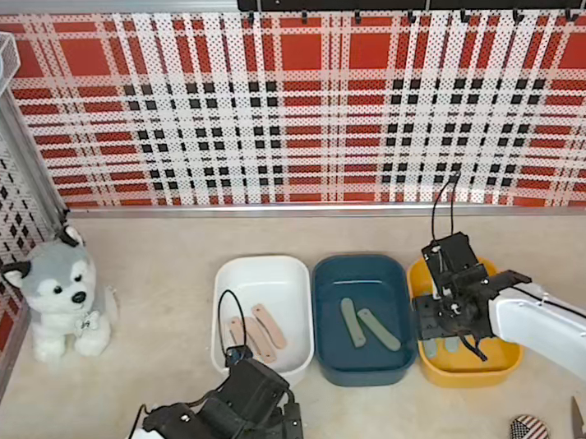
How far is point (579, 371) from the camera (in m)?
0.588
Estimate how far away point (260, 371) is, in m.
0.657
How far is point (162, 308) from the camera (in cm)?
109.3
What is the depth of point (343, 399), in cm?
97.3
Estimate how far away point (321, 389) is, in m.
0.990
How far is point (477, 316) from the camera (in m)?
0.725
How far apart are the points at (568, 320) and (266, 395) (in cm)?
32.6
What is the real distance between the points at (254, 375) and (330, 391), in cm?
35.8
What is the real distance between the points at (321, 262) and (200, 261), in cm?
25.3
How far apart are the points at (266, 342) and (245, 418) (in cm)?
39.6
